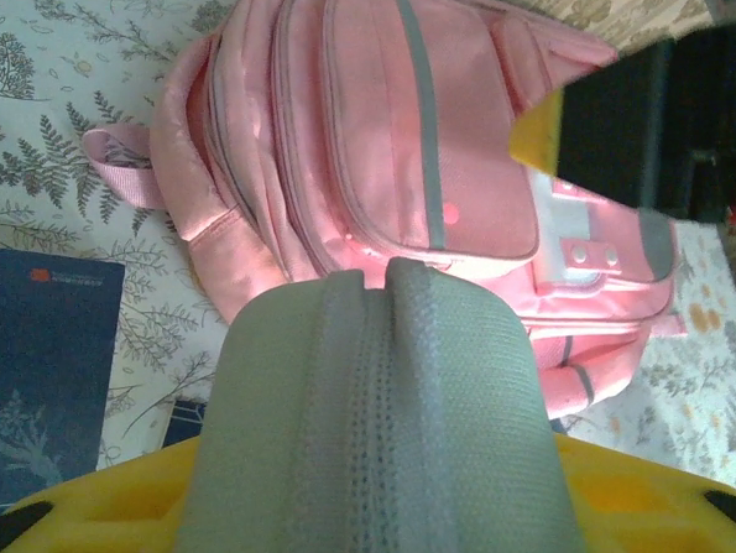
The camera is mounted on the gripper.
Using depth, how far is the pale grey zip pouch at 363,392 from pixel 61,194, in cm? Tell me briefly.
I get 29.2 centimetres.

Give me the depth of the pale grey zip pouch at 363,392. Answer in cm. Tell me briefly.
About 6.5 centimetres from the camera.

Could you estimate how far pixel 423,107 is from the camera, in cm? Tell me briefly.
The depth is 29.1 centimetres.

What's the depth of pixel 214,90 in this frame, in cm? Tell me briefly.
It's 26.7 centimetres away.

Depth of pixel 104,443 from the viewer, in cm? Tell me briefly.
About 26.0 centimetres from the camera.

